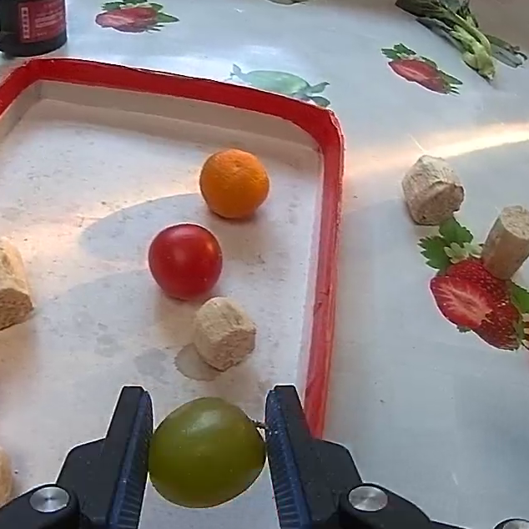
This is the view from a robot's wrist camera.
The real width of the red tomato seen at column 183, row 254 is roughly 3.1 cm.
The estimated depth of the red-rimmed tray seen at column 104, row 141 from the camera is 29.9 cm.
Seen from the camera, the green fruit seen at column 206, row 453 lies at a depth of 11.0 cm.
